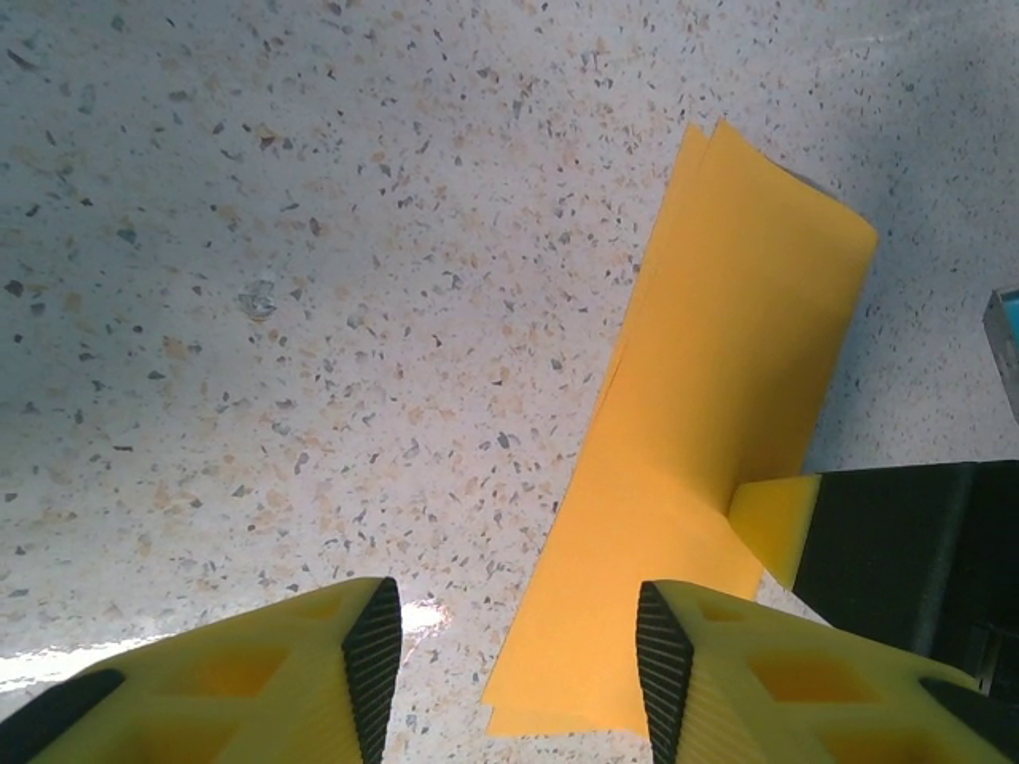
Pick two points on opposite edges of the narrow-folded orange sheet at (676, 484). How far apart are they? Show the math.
Real size ≈ 20.8 cm
Edges: (588, 729), (788, 174)
Size in the image = sqrt((788 - 588)^2 + (729 - 174)^2) = 590 px
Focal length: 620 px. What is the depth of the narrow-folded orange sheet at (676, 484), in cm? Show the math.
Depth = focal length * real size / size in the image = 620 * 20.8 / 590 = 21.9 cm
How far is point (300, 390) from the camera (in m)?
0.14
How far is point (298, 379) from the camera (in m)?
0.14
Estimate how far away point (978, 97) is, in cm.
30.4
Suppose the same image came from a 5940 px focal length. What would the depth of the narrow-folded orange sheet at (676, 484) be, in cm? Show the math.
Depth = focal length * real size / size in the image = 5940 * 20.8 / 590 = 209.4 cm
